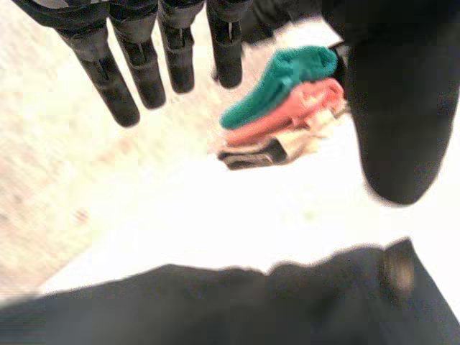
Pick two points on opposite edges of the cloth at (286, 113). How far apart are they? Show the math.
True size ≈ 25.8 cm
Opposite edges: (228, 145), (339, 85)
Size in pixels = √((339 - 228)² + (145 - 85)²) = 126 px
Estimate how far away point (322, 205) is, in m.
0.343
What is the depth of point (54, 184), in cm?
58.7
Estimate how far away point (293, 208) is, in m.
0.368
